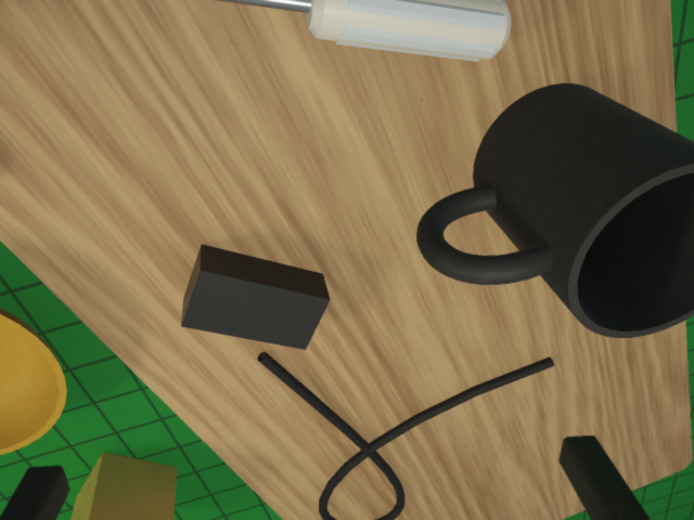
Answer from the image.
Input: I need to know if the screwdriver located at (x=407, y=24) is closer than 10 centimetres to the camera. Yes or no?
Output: no
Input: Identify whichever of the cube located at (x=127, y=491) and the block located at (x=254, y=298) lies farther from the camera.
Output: cube
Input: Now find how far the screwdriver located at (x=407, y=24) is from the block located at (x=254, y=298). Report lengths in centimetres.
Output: 11.7
